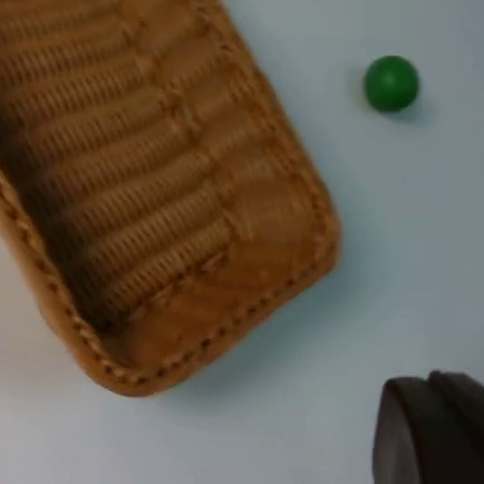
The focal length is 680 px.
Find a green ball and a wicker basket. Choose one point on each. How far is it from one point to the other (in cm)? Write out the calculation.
Green ball: at (390, 83), depth ≈ 53.6 cm
Wicker basket: at (104, 105), depth ≈ 40.8 cm
Gap across the image ≈ 21.4 cm
Depth gap = 53.6 − 40.8 = 12.8 cm
Total distance = √(gap across the image² + depth gap²) = √(21.4² + 12.8²) = 24.9 cm
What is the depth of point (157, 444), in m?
0.381
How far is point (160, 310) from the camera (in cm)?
38.9
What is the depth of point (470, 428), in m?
0.097
